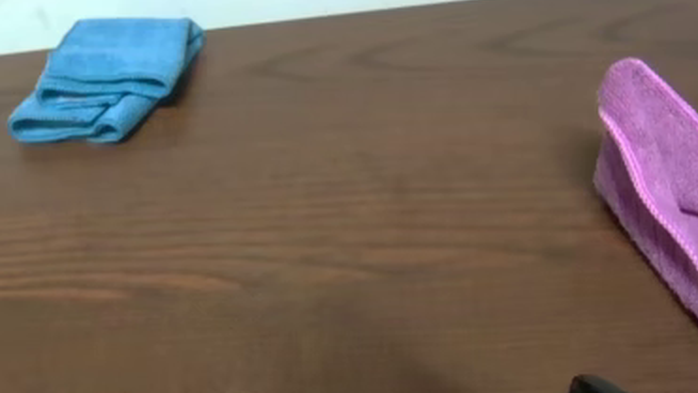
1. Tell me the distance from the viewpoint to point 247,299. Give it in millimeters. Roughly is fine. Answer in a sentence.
The depth is 321 millimetres.
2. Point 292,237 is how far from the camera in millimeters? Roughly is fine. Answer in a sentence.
I'd say 357 millimetres.
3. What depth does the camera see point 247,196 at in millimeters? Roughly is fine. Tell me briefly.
Estimated at 389 millimetres.
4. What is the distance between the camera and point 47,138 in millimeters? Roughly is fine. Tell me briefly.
Maybe 446 millimetres.
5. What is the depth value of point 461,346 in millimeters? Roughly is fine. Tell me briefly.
Looks like 294 millimetres.
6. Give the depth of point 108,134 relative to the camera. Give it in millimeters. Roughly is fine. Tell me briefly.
Close to 443 millimetres.
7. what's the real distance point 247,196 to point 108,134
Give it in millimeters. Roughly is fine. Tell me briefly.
Approximately 136 millimetres.
